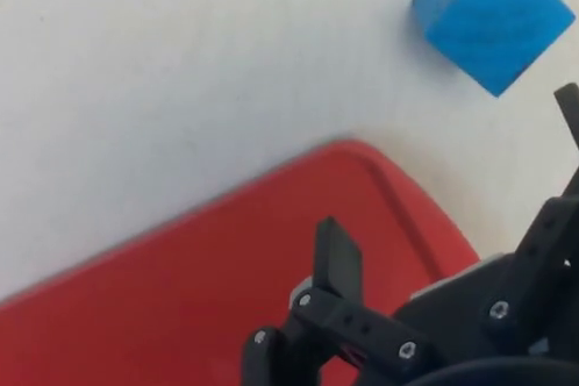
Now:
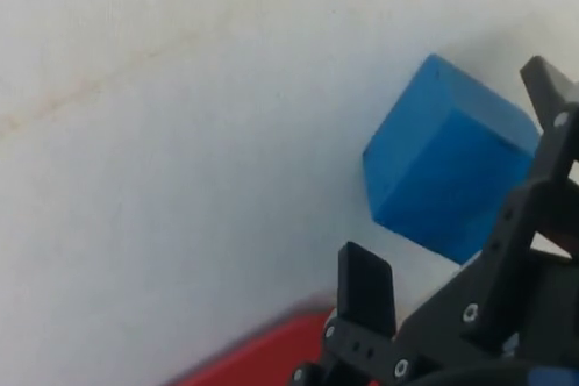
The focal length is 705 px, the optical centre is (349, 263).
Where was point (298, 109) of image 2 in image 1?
out of view
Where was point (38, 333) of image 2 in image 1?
[114, 132]
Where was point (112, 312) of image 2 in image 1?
[179, 120]
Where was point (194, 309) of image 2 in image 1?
[247, 128]
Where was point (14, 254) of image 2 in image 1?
[110, 52]
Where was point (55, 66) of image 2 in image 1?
out of view
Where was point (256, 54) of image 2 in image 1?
out of view
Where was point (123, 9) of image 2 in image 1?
out of view
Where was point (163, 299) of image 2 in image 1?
[223, 114]
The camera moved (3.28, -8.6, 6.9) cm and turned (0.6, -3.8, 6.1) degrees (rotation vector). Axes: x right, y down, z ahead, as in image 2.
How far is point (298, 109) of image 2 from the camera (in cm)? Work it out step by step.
Same point in image 1: out of view, so can't triangulate
Estimated depth ≈ 26.8 cm
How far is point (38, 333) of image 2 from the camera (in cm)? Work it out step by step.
Same point in image 1: (114, 132)
Lens distortion: small
With the camera's turn undone = (114, 132) rotated by (-0.6, 3.8, -6.1) degrees = (153, 165)
Parallax in y = 165 - 333 = -168 px
Pixels from centre = 165 - 263 = -98 px
Depth = (focal length · move down - pixels from centre · move ahead) / parallax = (705 · (-8.6) - (-98) · 6.9) / (-168) = (-6063 - (-676.2)) / (-168) = -5386.8 / (-168) = 32.1 cm
